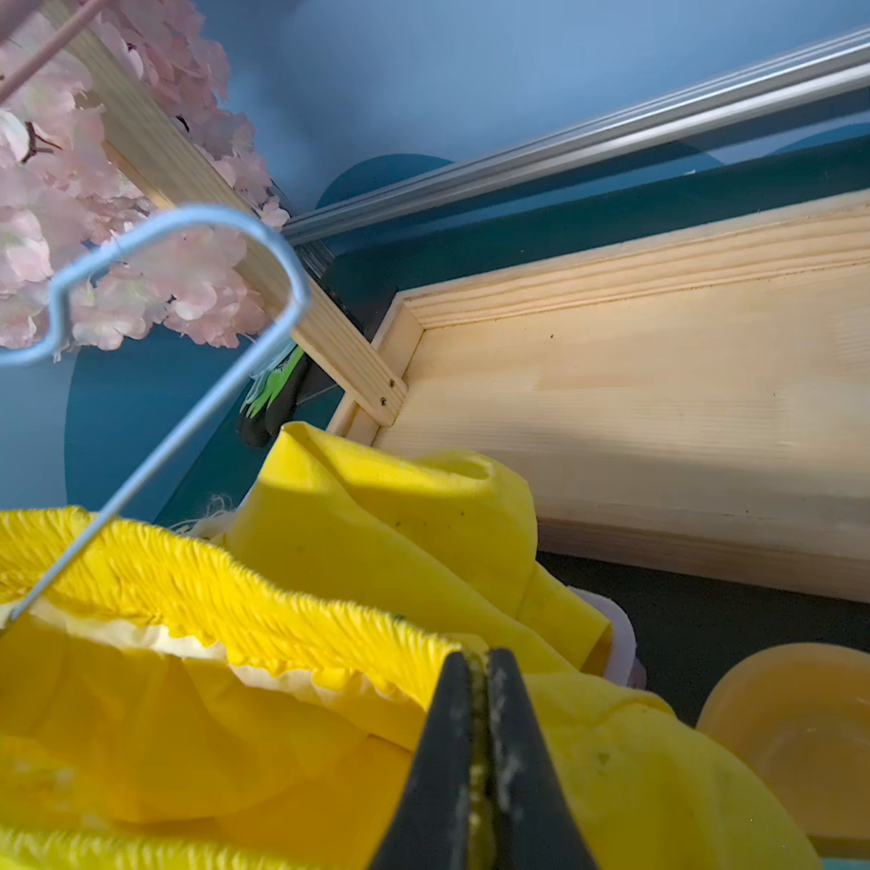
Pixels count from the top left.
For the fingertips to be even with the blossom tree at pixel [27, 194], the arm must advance 186 millimeters.
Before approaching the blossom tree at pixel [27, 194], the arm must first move 215 millimeters left and 69 millimeters up.
